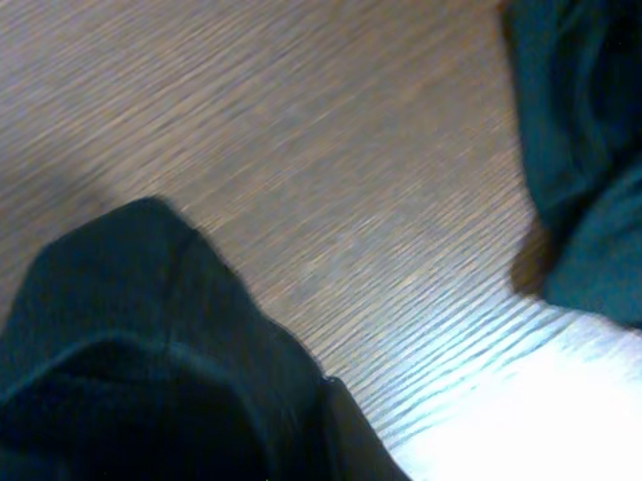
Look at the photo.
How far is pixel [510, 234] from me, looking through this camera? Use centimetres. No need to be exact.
21 cm.
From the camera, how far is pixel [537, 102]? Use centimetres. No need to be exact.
21 cm.
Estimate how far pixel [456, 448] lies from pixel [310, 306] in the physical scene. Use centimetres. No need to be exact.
9 cm.
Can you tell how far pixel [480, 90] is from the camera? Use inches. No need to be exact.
8 in.
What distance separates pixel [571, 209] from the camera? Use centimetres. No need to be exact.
20 cm.
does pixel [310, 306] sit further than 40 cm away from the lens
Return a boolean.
False
